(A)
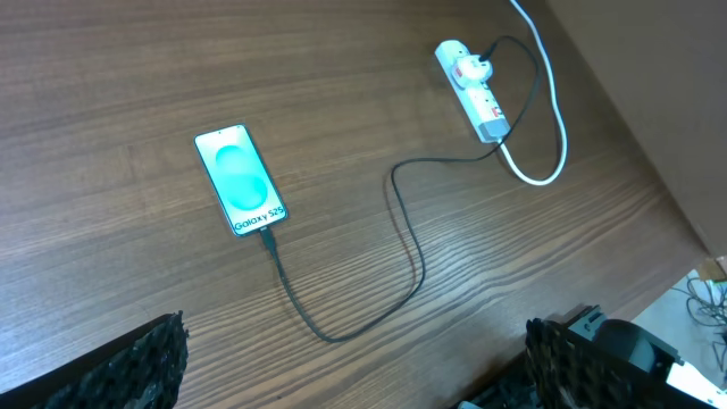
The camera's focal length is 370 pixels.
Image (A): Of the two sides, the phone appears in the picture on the left.
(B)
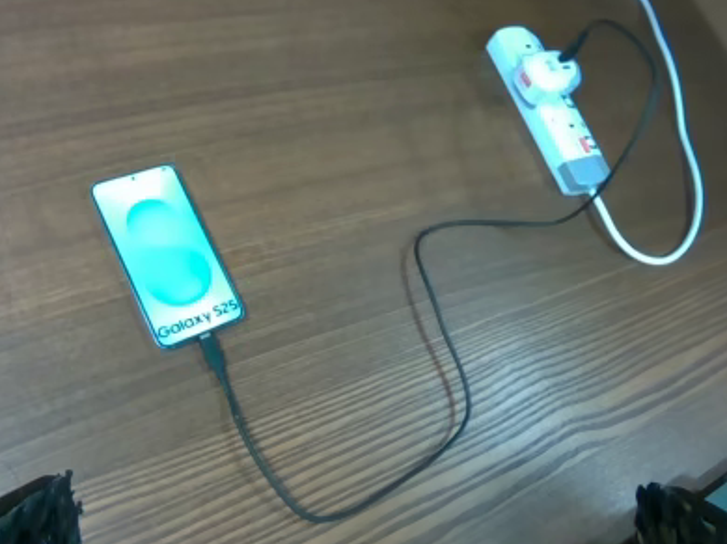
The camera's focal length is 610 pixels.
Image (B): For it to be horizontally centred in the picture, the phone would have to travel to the right.
